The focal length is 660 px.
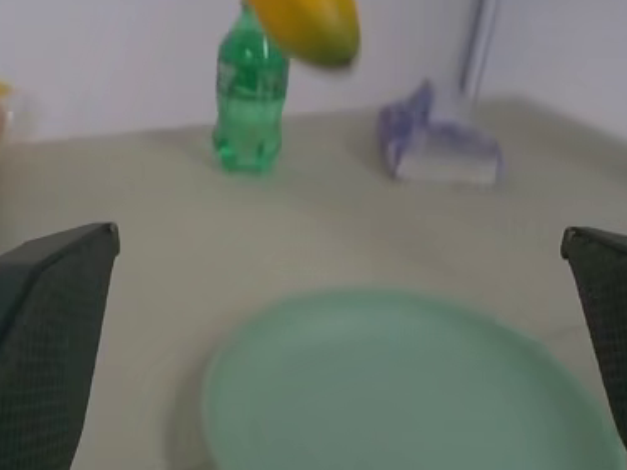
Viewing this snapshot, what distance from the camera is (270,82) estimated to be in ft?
1.839

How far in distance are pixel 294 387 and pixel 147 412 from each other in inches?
2.95

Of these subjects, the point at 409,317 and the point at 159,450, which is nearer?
the point at 159,450

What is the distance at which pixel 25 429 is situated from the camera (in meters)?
0.069

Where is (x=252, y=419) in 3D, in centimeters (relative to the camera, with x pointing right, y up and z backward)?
(-3.0, -8.8, -32.1)

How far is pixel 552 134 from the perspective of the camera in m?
0.800

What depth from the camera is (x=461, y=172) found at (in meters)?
0.627

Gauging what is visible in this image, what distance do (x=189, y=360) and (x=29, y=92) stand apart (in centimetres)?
35.2

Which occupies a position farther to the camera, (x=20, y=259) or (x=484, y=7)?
(x=484, y=7)

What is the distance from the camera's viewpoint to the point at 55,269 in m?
0.077

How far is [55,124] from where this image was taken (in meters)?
0.609

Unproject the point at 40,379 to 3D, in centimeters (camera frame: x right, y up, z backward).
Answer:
(-3.0, -1.6, -7.3)

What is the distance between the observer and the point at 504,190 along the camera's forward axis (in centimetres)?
63.7

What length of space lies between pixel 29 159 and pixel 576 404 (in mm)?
470

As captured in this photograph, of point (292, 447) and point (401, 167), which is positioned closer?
point (292, 447)

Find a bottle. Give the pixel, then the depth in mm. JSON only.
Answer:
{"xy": [247, 92], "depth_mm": 560}

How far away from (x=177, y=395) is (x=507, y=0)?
3.115 feet

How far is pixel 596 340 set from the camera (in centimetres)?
9.8
